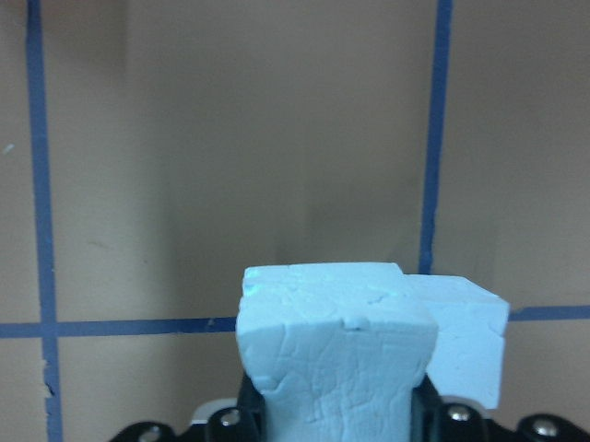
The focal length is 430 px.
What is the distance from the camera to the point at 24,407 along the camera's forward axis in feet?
0.899

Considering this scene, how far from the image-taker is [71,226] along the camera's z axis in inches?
10.27

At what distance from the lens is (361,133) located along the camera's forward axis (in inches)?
10.51

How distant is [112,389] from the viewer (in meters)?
0.277

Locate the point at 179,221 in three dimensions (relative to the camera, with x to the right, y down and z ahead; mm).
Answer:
(-73, -1, 266)

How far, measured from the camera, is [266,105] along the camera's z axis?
260 millimetres

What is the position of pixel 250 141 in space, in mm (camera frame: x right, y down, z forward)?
(-29, -50, 262)

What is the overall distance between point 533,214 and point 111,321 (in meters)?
0.283

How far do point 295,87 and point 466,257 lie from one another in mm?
157

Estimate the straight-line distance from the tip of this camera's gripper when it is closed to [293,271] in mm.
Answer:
41

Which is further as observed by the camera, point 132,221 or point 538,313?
point 538,313

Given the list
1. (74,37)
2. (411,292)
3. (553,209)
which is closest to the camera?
(411,292)

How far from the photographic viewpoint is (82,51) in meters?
0.248

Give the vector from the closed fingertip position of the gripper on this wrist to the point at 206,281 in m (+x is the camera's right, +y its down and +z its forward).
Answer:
(-0.070, -0.020, 0.112)

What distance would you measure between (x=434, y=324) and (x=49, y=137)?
0.241 meters

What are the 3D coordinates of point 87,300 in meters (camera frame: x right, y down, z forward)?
(-0.132, 0.049, 0.268)

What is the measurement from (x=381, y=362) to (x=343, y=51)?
0.647 ft

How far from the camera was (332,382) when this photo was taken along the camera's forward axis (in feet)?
0.415

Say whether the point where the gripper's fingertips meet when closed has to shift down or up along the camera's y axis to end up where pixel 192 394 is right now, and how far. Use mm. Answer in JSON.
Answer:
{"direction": "down", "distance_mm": 56}

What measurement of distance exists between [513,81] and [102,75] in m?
0.252

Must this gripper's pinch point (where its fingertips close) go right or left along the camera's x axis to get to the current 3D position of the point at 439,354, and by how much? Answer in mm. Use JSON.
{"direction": "right", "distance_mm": 63}

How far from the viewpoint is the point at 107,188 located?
0.260m

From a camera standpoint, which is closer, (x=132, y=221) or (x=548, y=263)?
(x=132, y=221)

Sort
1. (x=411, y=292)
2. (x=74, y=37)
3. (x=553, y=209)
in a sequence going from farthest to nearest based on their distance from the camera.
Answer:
1. (x=553, y=209)
2. (x=74, y=37)
3. (x=411, y=292)

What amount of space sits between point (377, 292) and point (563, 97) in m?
0.221

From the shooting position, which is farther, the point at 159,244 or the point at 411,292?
the point at 159,244

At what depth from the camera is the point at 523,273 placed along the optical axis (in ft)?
0.945
